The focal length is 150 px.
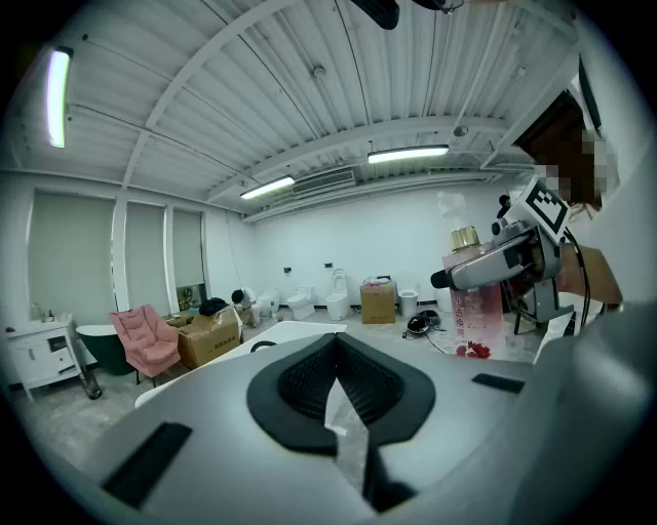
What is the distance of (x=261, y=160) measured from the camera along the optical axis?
209.1 cm

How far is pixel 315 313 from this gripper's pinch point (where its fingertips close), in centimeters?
346.6

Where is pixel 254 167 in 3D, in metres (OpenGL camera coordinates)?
(-1.252, 1.539, -2.184)

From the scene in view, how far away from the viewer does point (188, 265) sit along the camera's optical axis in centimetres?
253.3

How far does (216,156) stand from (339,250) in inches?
113.61

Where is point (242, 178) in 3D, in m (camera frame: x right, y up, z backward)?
(-1.492, 1.401, -2.268)

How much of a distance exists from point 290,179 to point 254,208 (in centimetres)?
213.7

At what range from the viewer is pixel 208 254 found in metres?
2.89

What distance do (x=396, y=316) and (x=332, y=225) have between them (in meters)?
2.36

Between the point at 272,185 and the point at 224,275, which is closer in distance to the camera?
the point at 272,185

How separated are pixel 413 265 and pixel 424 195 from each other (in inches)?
59.50

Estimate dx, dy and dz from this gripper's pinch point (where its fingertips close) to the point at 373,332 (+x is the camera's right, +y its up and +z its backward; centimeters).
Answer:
(66.0, -106.7, -210.1)

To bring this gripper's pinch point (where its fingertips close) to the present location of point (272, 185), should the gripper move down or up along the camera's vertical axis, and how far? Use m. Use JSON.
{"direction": "up", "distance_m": 1.340}

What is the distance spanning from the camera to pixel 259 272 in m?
4.21

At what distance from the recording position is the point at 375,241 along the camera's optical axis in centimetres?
321.6

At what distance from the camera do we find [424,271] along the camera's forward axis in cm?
290.8

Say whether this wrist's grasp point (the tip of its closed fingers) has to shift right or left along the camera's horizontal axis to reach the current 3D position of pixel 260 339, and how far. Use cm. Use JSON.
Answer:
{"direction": "left", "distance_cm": 62.8}

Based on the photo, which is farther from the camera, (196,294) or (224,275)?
(224,275)

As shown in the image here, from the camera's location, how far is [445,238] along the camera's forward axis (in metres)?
2.75

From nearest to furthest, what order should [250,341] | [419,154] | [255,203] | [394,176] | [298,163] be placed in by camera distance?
[250,341] < [419,154] < [298,163] < [394,176] < [255,203]

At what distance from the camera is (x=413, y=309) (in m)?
2.49

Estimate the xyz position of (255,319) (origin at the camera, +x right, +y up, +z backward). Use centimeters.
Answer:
(-149.6, -118.7, -281.1)

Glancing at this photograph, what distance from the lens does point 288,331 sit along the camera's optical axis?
150.8 cm

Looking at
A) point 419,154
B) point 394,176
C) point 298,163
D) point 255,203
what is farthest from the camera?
point 255,203

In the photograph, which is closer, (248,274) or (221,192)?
(221,192)

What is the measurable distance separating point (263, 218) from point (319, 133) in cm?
300.9

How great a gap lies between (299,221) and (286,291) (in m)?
1.84
